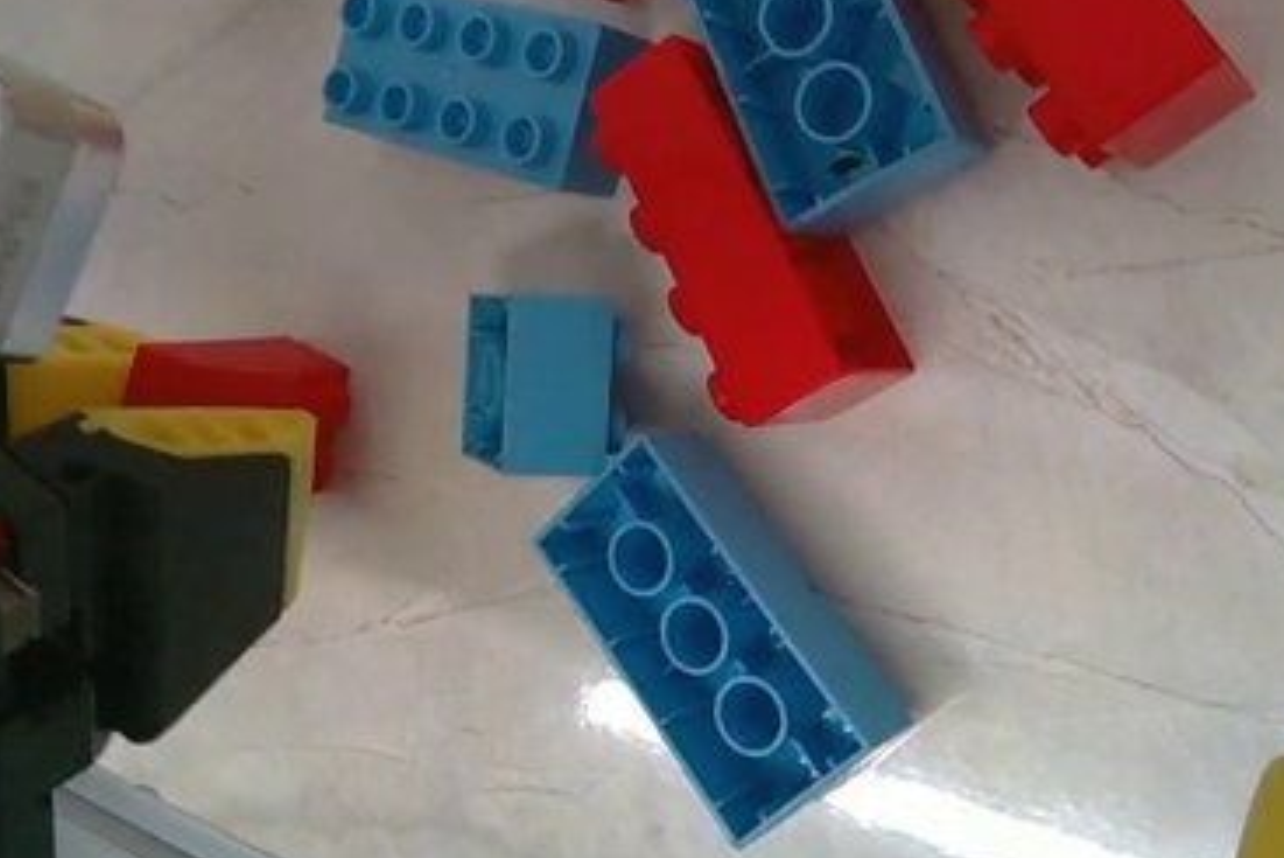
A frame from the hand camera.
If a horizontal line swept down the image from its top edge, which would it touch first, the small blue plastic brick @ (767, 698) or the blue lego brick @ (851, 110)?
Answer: the blue lego brick
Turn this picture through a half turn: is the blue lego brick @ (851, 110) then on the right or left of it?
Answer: left
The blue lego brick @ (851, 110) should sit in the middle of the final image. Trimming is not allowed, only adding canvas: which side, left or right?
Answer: right
